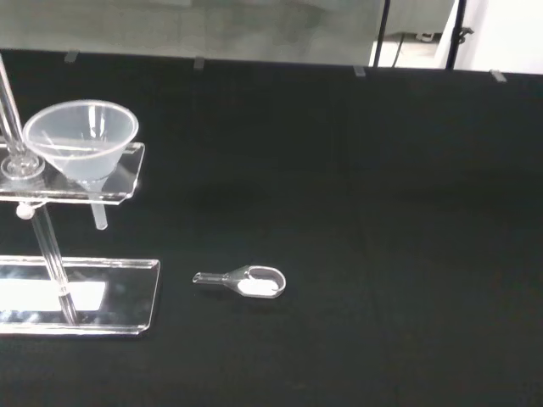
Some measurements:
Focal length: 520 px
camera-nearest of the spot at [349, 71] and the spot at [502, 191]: the spot at [502, 191]
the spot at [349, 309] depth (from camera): 23.3 inches
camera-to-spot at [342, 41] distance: 54.1 inches
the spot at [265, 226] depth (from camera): 26.8 inches
